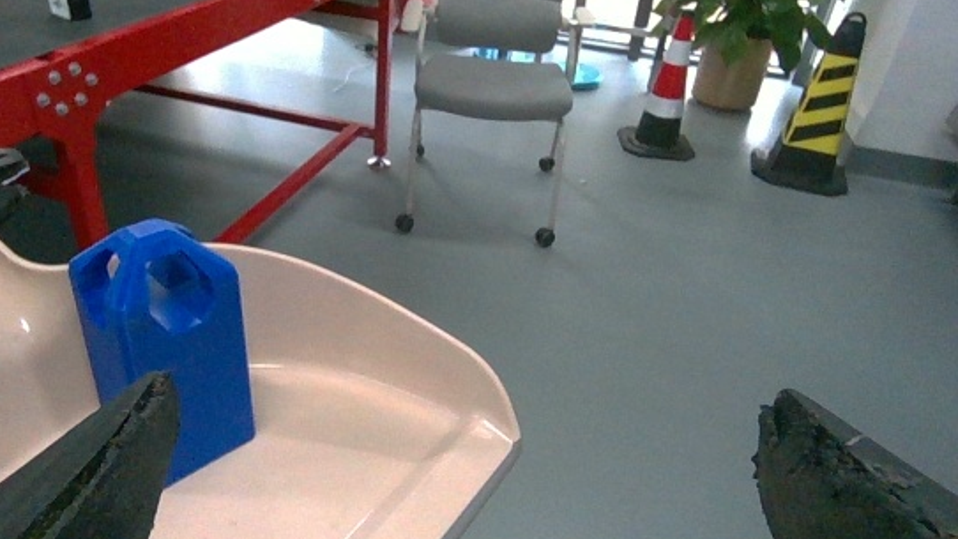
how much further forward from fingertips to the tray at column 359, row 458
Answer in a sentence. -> The along-axis distance from the fingertips to the tray at column 359, row 458 works out to 12.1 cm.
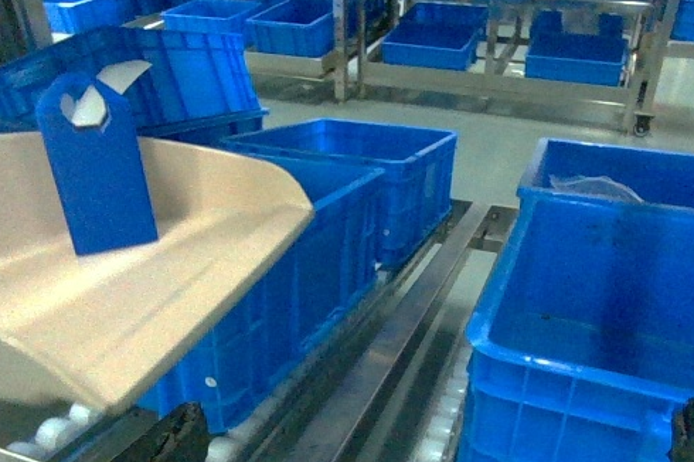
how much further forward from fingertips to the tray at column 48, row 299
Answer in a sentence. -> The along-axis distance from the fingertips to the tray at column 48, row 299 works out to 20.8 cm.
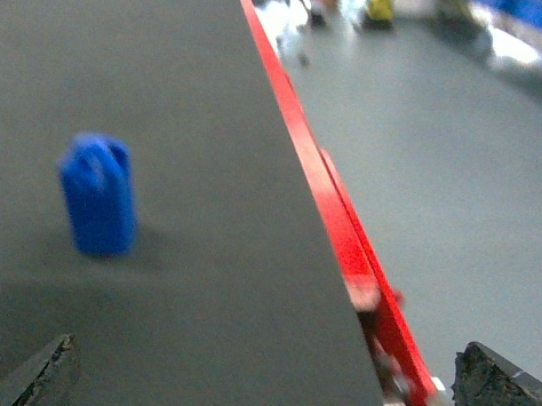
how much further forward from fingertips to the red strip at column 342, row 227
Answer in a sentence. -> The along-axis distance from the fingertips to the red strip at column 342, row 227 works out to 32.6 cm.
